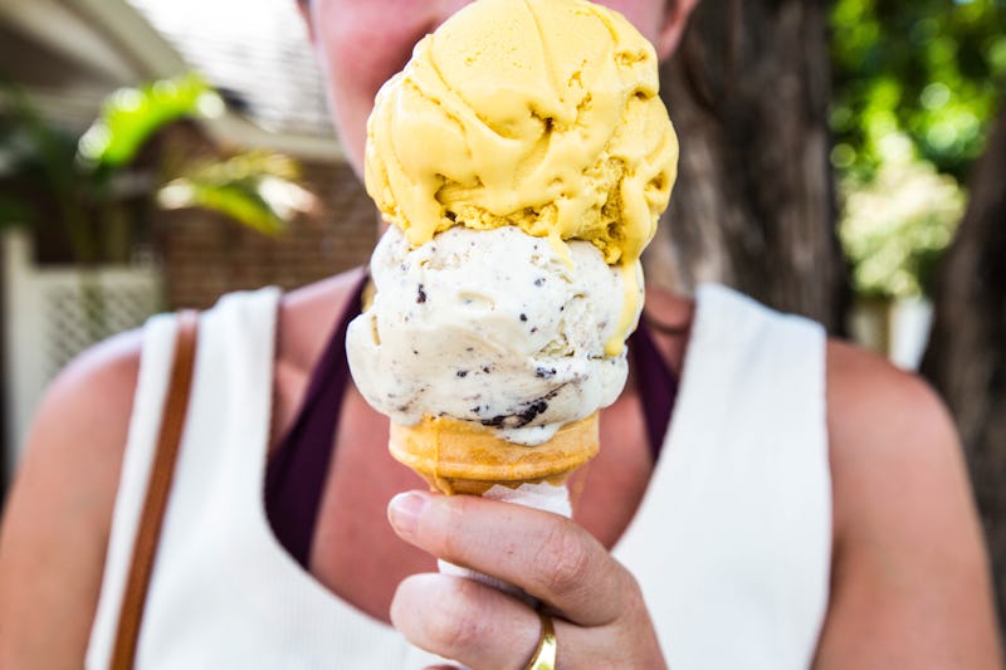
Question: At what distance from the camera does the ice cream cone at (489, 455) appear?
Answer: About 0.359 metres.

